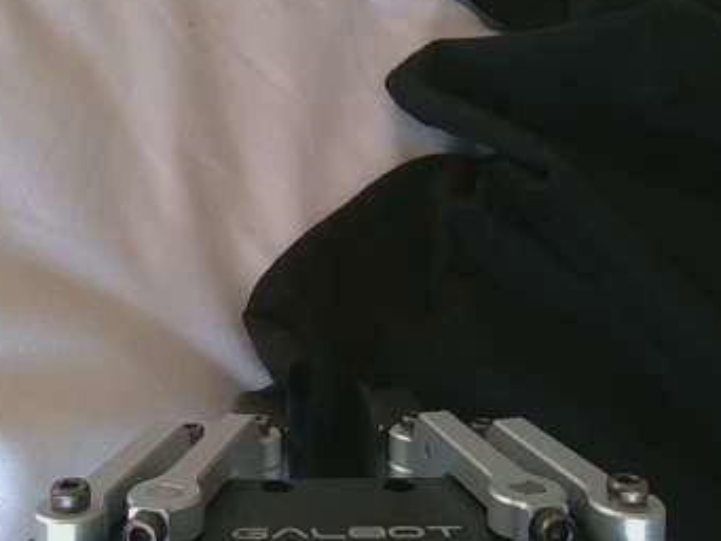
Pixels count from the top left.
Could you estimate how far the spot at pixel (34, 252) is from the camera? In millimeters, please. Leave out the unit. 182
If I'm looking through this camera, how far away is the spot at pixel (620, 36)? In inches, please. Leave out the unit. 11.7
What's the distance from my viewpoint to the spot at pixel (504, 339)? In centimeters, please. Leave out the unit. 23.6
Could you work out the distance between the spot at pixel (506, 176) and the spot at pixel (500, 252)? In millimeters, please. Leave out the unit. 27
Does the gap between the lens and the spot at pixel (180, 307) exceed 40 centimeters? Nope
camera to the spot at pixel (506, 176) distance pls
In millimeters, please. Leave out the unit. 260
